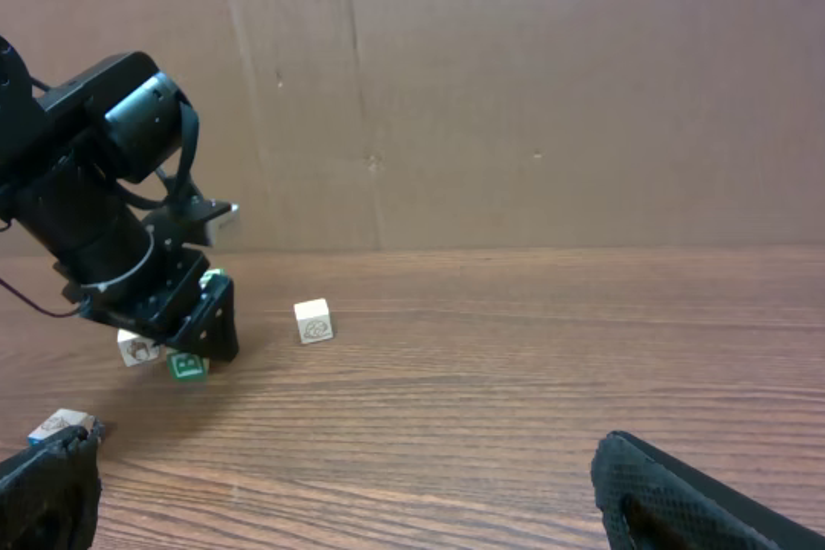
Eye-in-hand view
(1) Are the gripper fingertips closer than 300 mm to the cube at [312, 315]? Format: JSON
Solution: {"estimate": false}
